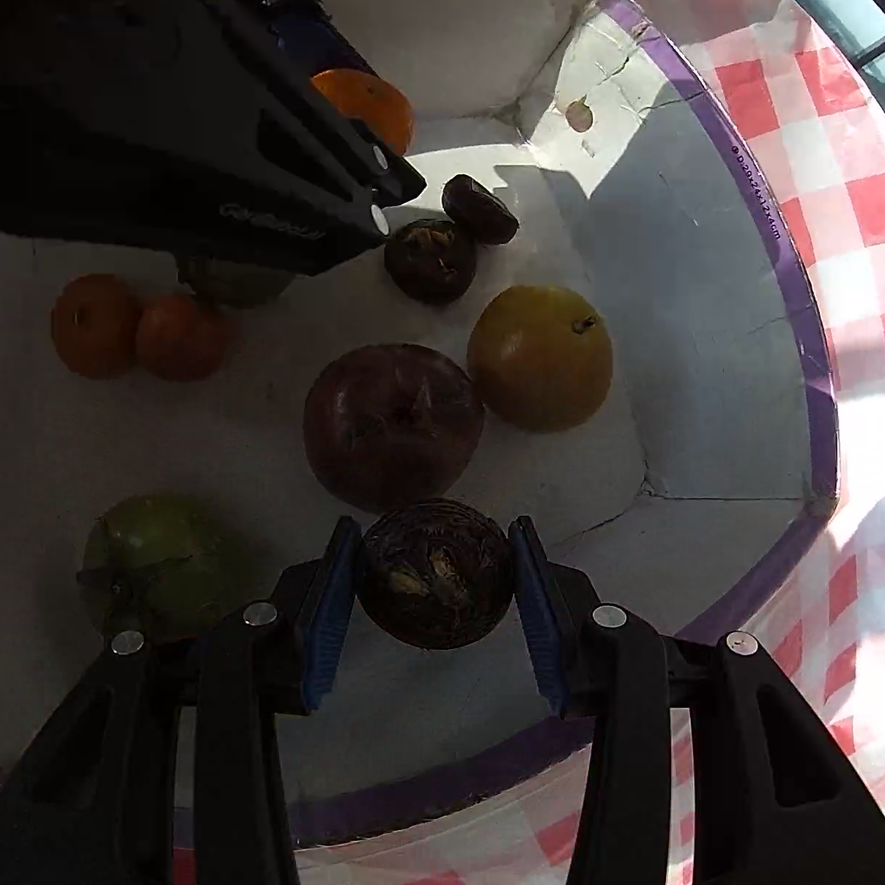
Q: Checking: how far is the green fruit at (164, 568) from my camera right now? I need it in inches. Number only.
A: 5
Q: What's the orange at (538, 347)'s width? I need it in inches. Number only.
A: 2
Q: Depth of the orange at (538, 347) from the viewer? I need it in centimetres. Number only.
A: 16
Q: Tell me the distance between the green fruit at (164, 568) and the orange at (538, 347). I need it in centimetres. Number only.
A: 15
